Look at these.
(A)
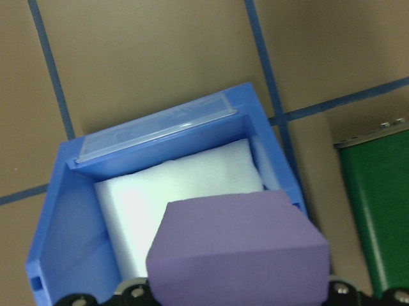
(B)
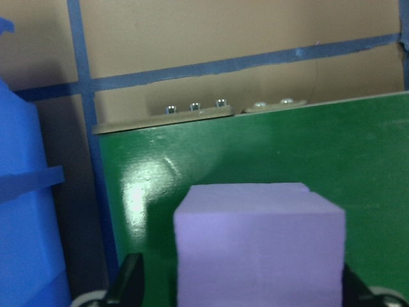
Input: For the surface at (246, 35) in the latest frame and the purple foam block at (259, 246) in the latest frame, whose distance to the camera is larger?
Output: surface at (246, 35) in the latest frame
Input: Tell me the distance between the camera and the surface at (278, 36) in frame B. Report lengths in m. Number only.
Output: 0.224
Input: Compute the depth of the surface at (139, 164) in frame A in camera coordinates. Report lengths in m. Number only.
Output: 0.312
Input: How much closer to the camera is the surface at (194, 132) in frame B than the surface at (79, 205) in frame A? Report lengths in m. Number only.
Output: 0.119
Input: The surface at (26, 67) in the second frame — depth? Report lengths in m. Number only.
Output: 0.243
